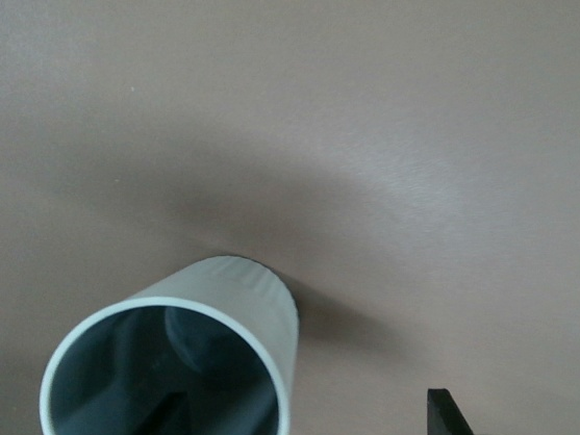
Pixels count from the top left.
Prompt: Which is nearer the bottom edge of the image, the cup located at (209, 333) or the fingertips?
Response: the fingertips

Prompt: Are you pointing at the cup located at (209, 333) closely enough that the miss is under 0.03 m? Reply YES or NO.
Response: NO

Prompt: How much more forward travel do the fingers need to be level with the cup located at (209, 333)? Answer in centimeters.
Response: 5.1

